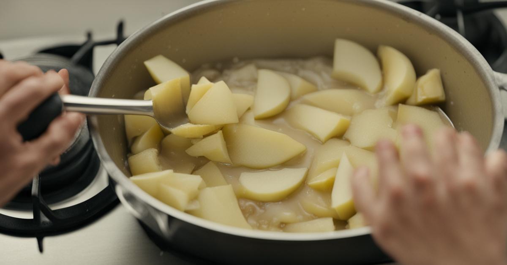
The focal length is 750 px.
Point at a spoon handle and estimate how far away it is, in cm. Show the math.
Position in the image: (105, 105)
Edge pixels: (63, 103), (152, 109)
Size in pixels = √((152 - 63)² + (109 - 103)²) = 89 px
True size ≈ 7.1 cm
Depth = focal length × true size / size in pixels = 750 × 7.1 / 89 = 59.8 cm
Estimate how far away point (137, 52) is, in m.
0.699
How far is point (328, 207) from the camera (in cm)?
63.2
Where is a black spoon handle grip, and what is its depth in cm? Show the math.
Position in the image: (41, 117)
Edge pixels: (23, 139), (60, 98)
Size in pixels = √((60 - 23)² + (139 - 98)²) = 55 px
True size ≈ 4.0 cm
Depth = focal length × true size / size in pixels = 750 × 4.0 / 55 = 54.5 cm
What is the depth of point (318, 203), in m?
0.637
